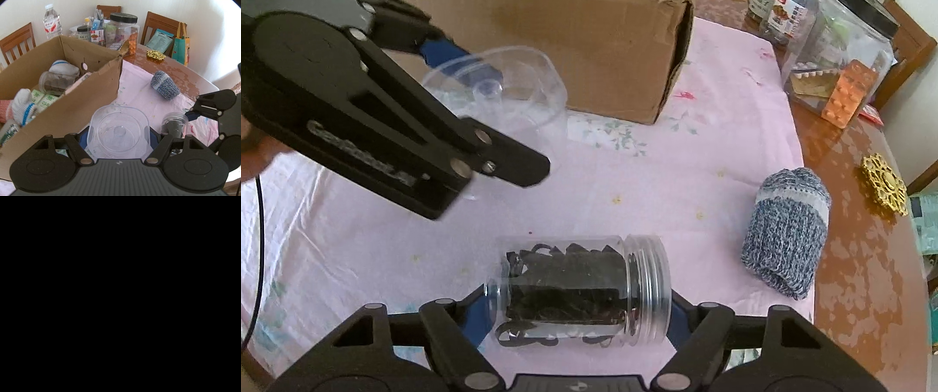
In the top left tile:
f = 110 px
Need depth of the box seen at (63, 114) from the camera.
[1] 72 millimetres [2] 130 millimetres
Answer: 2
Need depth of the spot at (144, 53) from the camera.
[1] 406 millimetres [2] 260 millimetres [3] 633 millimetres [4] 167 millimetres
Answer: 1
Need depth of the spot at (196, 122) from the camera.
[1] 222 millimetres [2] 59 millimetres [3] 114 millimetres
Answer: 1
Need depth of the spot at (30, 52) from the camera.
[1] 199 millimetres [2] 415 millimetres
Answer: 1
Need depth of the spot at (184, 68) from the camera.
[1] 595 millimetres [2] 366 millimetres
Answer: 2
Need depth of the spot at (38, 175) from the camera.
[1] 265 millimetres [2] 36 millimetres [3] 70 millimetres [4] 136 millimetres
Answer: 2
